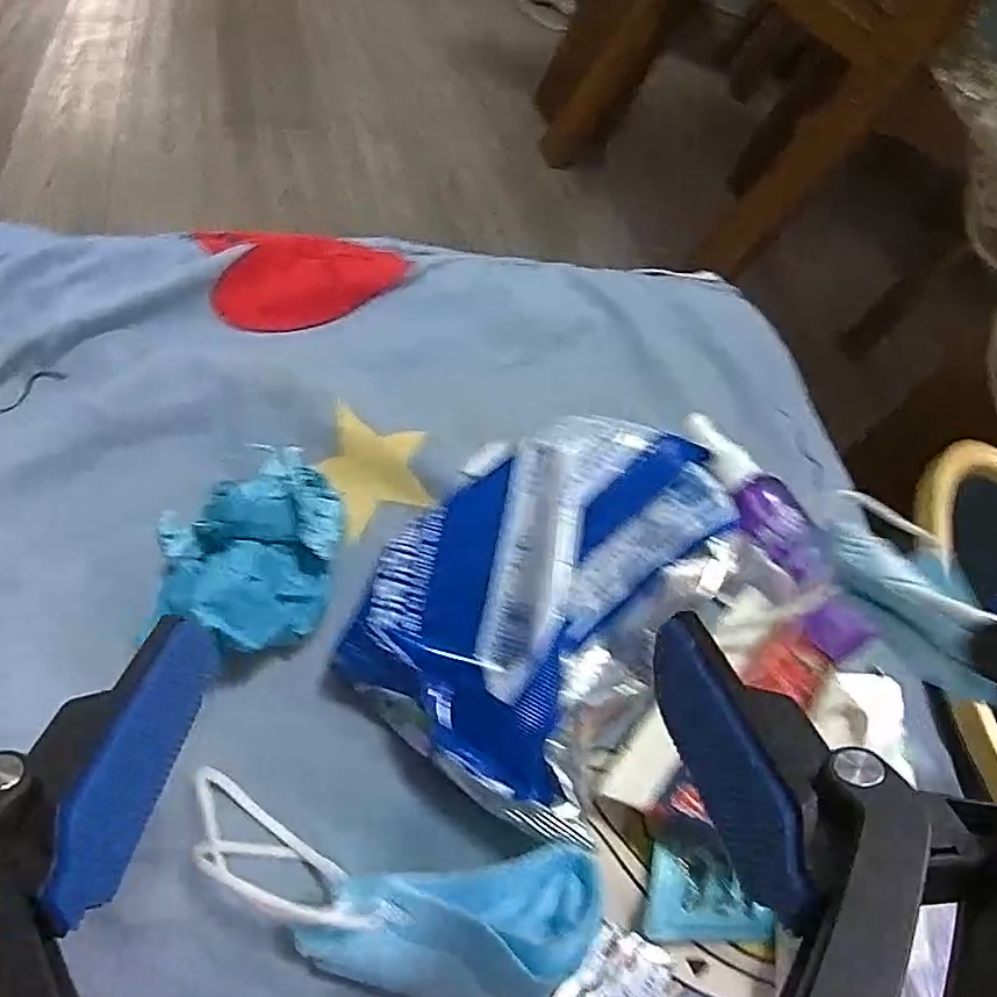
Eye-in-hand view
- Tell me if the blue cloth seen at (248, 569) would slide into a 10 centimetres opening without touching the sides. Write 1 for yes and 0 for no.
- 1
